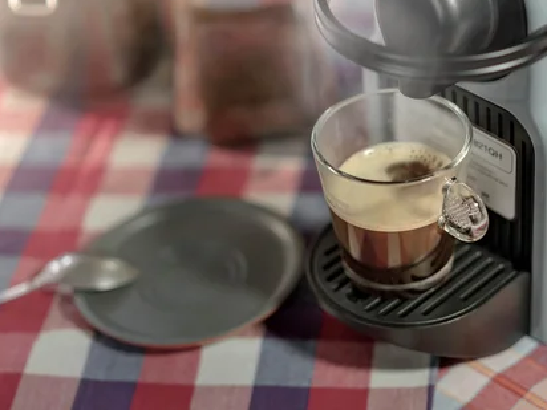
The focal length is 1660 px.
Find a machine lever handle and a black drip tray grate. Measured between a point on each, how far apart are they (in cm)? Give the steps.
Machine lever handle: pixel (470, 63), depth: about 67.1 cm
Black drip tray grate: pixel (406, 307), depth: about 76.2 cm
Gap in the image plane: about 10.9 cm
Depth gap = 76.2 - 67.1 = 9.1 cm
Distance = sqrt(gap in the image plane^2 + depth gap^2) = sqrt(10.9^2 + 9.1^2) = 14.2 cm
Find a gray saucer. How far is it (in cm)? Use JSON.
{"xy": [194, 272], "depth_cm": 84.1}
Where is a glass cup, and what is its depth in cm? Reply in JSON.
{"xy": [397, 187], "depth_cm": 72.9}
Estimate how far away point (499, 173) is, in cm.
74.6
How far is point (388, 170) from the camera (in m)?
0.77
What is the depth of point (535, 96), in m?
0.70
